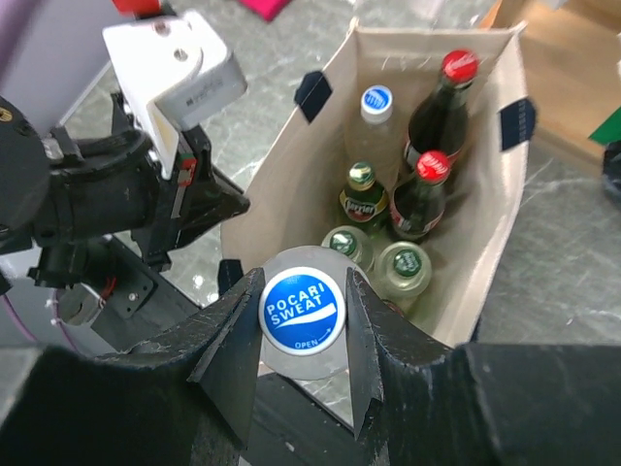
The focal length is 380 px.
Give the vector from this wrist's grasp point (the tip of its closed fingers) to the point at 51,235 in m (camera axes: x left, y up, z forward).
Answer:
(0.135, 0.016, 0.050)

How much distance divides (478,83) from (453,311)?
211mm

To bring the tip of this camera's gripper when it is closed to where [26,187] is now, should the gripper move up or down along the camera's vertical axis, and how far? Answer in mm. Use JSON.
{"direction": "up", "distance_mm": 34}

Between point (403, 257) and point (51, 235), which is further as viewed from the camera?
point (403, 257)

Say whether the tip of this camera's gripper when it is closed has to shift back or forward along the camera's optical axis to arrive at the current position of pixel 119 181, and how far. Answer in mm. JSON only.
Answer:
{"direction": "forward", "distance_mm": 61}

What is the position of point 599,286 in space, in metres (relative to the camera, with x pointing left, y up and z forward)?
(-0.372, -0.074, 0.498)

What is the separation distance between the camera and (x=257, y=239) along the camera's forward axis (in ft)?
1.201

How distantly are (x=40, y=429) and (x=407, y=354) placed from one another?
0.054 metres

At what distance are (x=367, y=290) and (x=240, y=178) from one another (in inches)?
20.39

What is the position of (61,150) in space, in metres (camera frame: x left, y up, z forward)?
(0.133, 0.041, 0.196)

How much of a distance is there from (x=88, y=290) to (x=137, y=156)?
48.2 centimetres

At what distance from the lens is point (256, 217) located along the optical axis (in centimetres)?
35.4

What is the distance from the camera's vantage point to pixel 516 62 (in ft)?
1.010

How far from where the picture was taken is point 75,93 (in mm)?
711

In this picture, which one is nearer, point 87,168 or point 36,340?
point 87,168

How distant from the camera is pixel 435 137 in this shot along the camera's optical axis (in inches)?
14.48

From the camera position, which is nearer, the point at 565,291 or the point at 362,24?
the point at 565,291

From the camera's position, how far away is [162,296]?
0.579 m

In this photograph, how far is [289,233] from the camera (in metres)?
0.432

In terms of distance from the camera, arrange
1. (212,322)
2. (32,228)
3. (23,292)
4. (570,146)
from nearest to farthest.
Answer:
1. (212,322)
2. (32,228)
3. (570,146)
4. (23,292)

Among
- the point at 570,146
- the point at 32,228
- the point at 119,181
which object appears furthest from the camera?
the point at 570,146

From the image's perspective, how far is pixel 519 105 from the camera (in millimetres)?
298

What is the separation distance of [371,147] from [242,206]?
0.593ft

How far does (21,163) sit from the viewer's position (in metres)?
0.133

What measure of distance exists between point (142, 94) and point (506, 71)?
0.946ft

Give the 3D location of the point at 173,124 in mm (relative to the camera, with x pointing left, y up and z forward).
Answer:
(70, 52, 184)

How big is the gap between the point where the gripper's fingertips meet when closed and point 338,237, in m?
0.243
